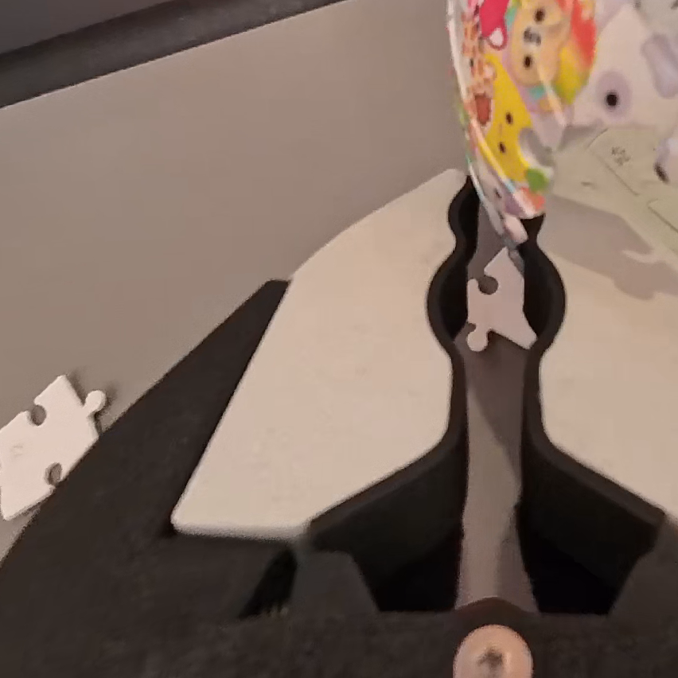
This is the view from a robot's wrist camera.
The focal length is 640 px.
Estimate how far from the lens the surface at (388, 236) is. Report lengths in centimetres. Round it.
10
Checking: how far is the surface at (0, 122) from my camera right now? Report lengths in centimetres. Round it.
25
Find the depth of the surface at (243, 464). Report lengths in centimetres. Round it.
8
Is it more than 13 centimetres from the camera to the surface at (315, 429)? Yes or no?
no
